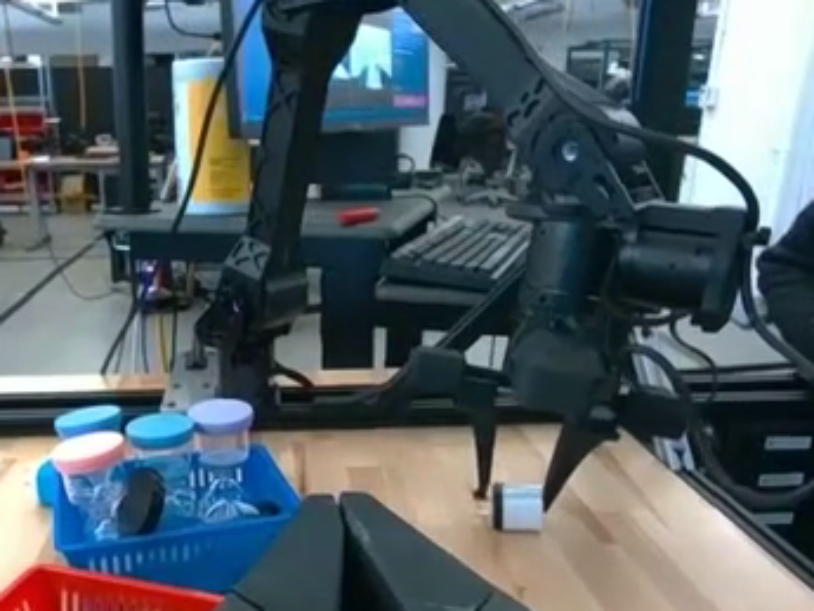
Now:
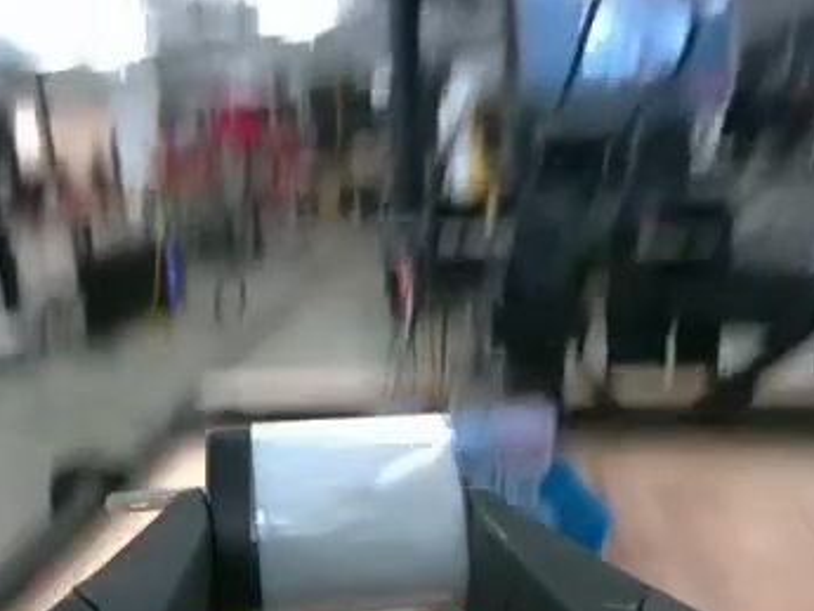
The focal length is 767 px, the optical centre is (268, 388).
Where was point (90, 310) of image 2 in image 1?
out of view
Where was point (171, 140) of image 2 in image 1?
out of view
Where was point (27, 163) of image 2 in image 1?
out of view
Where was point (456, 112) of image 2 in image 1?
[180, 100]
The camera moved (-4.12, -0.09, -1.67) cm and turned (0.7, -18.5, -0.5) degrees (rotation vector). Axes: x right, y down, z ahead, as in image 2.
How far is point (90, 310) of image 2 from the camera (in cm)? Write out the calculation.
Same point in image 1: out of view, so can't triangulate
Estimated depth ≈ 449.4 cm
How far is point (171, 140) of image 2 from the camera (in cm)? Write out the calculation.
Same point in image 1: out of view, so can't triangulate
Estimated depth ≈ 474.0 cm
